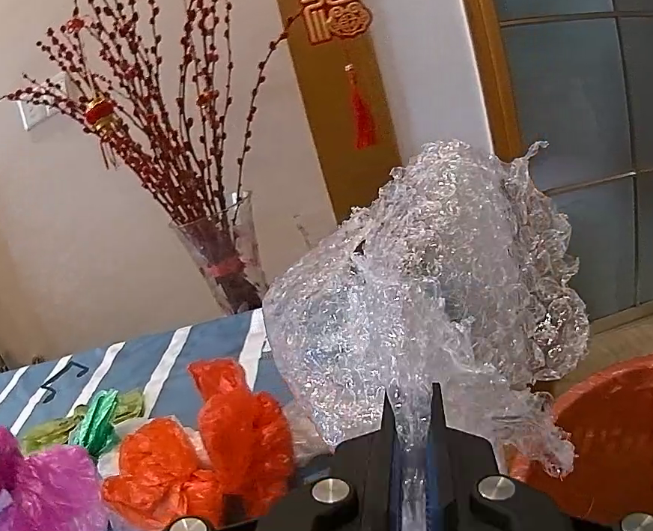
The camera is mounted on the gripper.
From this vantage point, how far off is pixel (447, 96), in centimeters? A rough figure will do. 87 cm
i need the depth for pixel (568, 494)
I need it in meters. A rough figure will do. 0.33 m
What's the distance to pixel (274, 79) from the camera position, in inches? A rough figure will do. 34 in
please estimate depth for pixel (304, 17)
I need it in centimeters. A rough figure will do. 41 cm
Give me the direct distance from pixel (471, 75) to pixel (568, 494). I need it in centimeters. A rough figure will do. 79 cm
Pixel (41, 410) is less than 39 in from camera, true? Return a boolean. True
